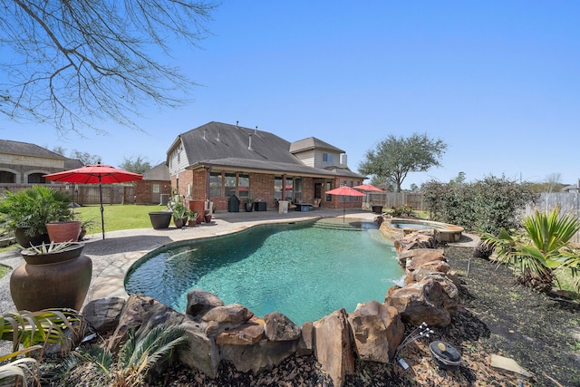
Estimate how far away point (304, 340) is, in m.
2.318
